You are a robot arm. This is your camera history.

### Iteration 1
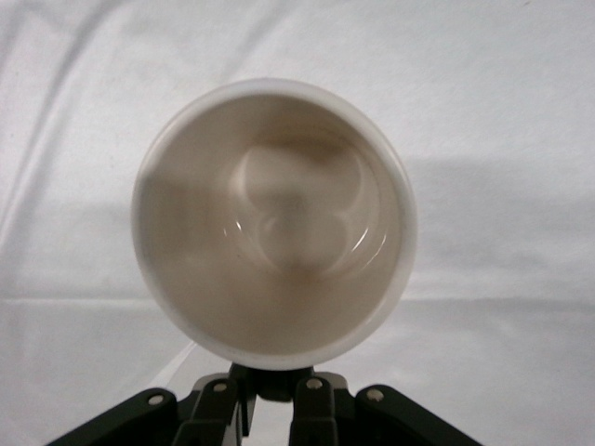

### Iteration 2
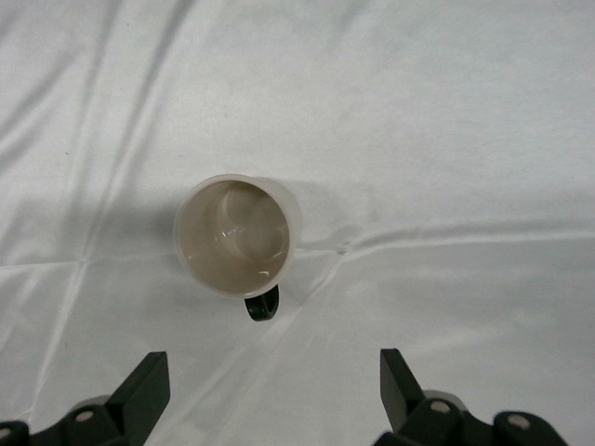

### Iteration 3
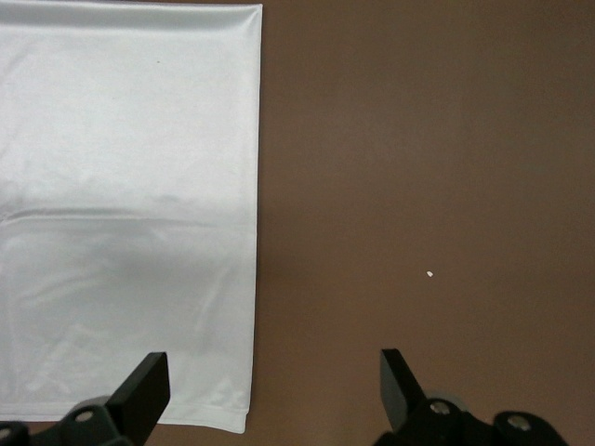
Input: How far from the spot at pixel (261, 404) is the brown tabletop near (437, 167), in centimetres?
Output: 51 cm
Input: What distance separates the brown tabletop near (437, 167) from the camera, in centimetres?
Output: 57 cm
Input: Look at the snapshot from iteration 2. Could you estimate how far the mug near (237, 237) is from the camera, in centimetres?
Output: 36 cm
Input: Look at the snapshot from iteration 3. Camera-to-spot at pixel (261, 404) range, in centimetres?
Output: 64 cm
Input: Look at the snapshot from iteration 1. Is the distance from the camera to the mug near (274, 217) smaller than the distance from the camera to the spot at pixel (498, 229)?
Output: yes
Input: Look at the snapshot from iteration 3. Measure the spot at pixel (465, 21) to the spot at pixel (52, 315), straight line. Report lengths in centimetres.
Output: 82 cm
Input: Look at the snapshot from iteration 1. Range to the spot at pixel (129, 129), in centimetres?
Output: 34 cm
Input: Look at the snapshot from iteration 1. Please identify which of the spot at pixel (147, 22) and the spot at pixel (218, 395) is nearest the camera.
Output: the spot at pixel (218, 395)
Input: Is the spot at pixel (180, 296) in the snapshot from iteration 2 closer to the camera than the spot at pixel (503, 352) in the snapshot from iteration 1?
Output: no
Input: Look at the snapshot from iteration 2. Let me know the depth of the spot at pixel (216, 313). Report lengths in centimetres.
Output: 37 cm
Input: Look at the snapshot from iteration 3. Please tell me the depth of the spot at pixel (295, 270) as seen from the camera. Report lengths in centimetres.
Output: 60 cm
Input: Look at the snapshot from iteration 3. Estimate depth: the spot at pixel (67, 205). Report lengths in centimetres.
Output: 58 cm
